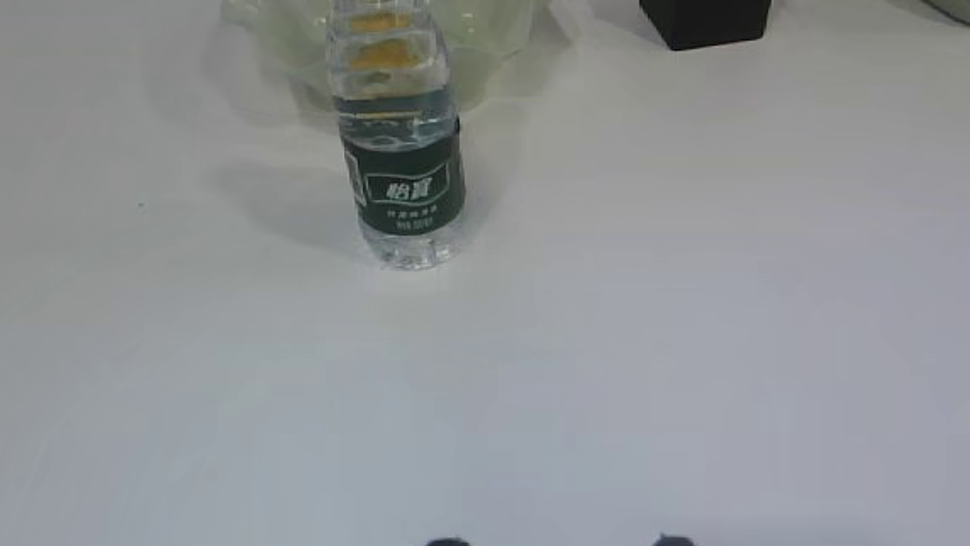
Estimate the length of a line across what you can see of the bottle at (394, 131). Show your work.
Real size ≈ 5.7 cm
Opposite edges: (343, 140), (458, 120)
Apparent size = √((458 − 343)² + (140 − 120)²) = 117 px
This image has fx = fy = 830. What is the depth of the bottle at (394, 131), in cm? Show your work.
Distance = focal length × real size / apparent size = 830 × 5.7 / 117 = 40.4 cm
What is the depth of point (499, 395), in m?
0.408
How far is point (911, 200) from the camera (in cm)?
50.2
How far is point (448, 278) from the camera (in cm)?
45.9
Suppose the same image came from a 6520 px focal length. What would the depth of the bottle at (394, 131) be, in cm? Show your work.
Distance = focal length × real size / apparent size = 6520 × 5.7 / 117 = 317.6 cm
